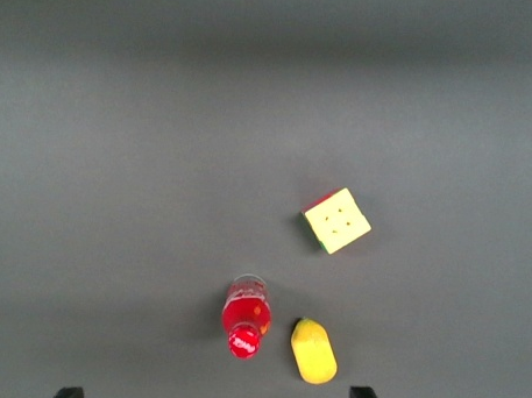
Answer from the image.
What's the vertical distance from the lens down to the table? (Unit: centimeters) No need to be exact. Approx. 57 cm
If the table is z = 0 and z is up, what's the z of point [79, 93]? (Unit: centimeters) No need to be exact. Approx. 0 cm
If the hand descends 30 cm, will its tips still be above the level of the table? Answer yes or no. Yes
